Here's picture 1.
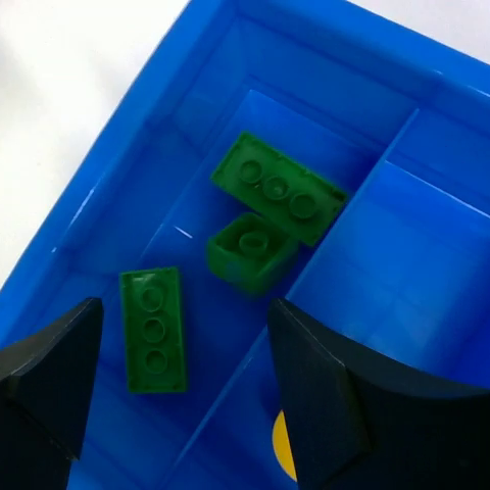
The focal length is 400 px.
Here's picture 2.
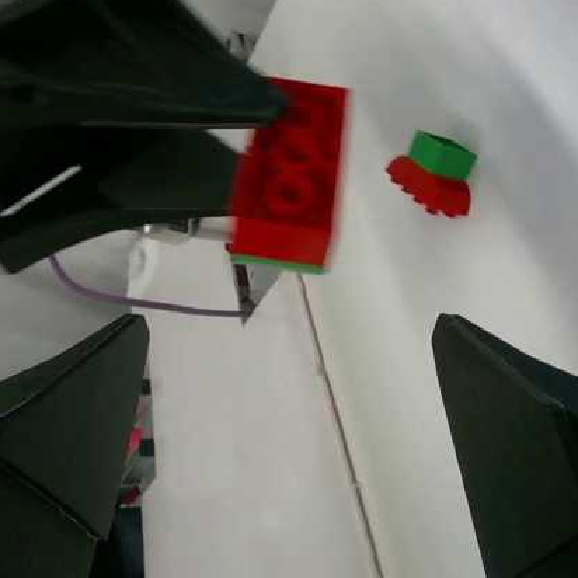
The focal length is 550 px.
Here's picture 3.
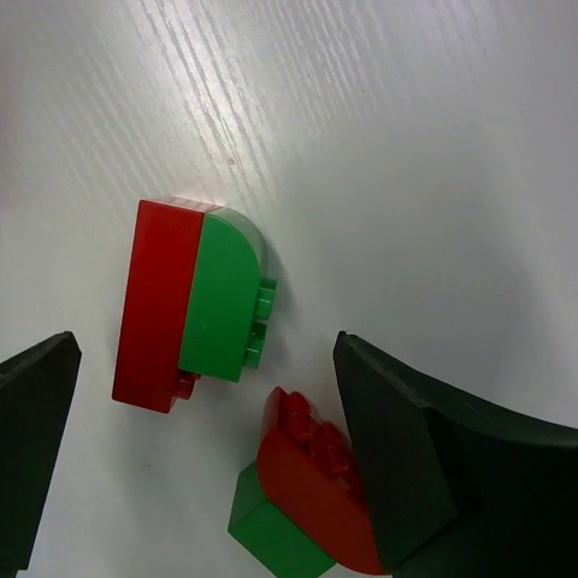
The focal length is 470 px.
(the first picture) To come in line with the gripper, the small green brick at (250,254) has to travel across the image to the left.
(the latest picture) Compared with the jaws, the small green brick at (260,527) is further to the right in the image.
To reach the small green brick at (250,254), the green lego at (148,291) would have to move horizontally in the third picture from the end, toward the right.
